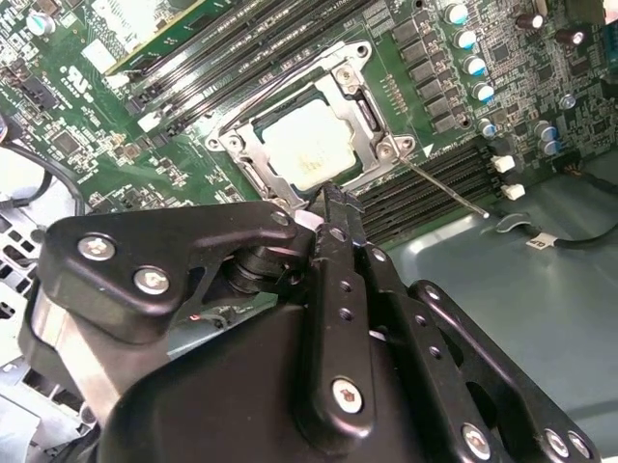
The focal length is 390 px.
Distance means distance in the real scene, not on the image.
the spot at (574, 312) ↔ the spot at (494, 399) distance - 11 centimetres
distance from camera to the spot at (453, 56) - 19 centimetres
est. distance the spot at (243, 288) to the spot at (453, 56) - 16 centimetres
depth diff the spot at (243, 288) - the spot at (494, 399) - 2 centimetres
